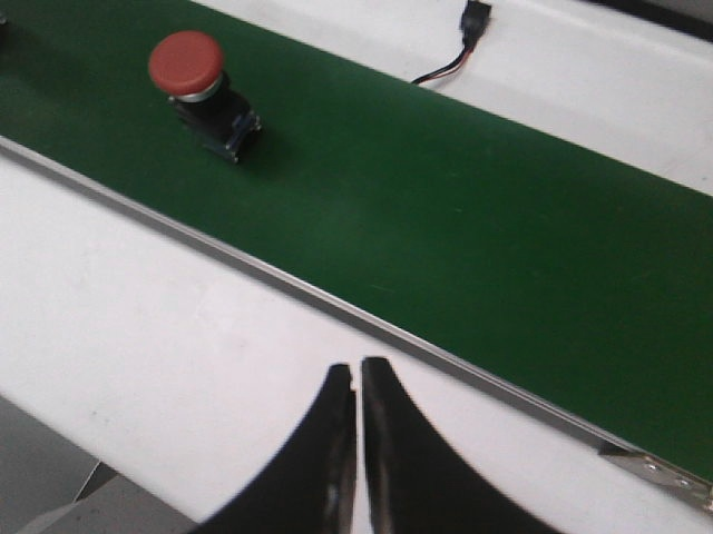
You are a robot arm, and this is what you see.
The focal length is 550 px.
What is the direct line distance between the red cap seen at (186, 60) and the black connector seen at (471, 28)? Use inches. 10 inches
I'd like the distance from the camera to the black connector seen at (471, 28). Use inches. 17 inches
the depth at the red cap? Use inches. 10 inches
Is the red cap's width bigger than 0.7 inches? yep
